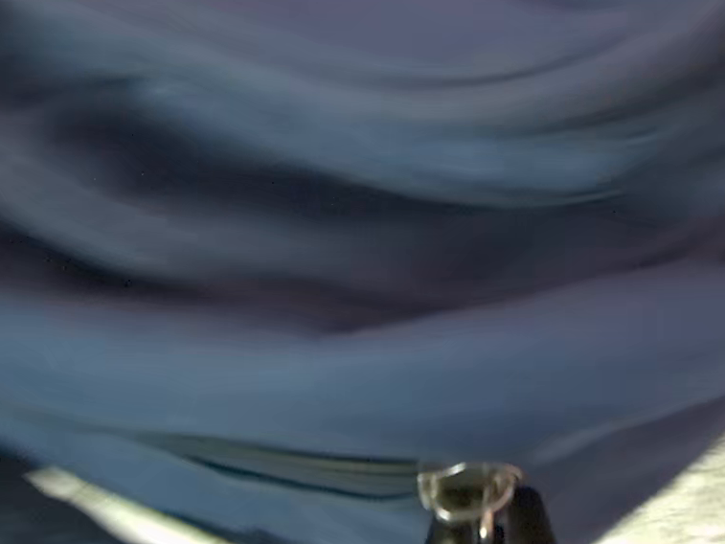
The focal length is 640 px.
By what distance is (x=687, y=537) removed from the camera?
0.576 ft

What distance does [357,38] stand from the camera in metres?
0.083

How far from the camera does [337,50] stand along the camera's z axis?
0.084m

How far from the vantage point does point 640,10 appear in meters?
0.069

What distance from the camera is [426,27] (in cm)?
8.0

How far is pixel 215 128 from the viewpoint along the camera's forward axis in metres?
0.110

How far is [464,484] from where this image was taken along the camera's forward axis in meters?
0.087
